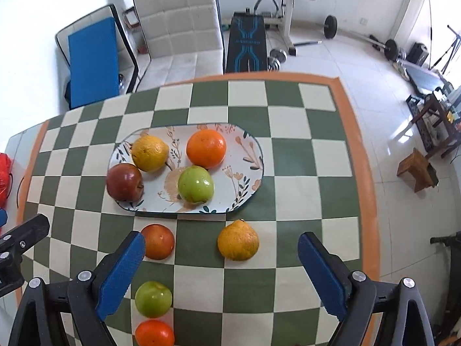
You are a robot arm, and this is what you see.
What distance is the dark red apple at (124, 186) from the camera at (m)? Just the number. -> 0.284
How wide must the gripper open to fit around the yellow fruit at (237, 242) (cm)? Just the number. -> 5.5
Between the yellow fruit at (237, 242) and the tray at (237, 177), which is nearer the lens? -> yellow fruit
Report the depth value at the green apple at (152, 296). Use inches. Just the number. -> 9.5
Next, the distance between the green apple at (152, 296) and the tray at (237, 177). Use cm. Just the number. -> 23.1
